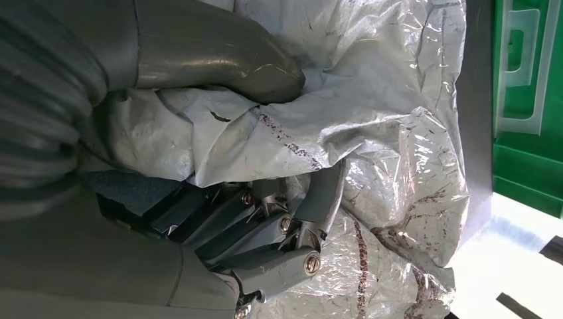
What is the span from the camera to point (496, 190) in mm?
337

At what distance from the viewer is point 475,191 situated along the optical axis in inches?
12.19
